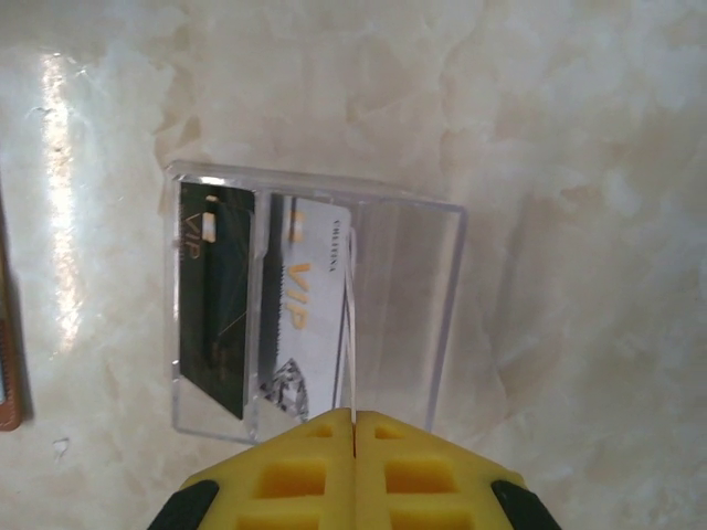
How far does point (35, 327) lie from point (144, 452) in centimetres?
8.3

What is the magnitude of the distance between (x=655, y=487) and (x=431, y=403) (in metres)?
0.15

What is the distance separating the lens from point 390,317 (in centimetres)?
21.6

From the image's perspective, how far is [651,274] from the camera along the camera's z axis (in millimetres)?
220

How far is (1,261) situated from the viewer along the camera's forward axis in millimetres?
196

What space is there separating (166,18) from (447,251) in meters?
0.16

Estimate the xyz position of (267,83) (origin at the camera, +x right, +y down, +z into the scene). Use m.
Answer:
(-0.037, -0.080, 0.185)

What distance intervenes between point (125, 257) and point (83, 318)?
0.124 feet

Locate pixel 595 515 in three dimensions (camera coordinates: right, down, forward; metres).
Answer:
(0.145, 0.147, 0.257)

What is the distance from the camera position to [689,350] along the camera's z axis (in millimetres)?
233

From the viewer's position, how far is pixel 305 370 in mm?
168

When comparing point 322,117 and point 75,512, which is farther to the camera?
point 75,512

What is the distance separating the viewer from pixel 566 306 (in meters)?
0.22

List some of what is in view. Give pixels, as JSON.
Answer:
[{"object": "clear plastic tray", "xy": [442, 320]}]

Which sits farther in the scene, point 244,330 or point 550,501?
point 550,501

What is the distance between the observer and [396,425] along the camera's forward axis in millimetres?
81

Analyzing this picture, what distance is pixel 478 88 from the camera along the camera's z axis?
0.19 metres

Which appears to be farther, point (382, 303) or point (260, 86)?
point (382, 303)
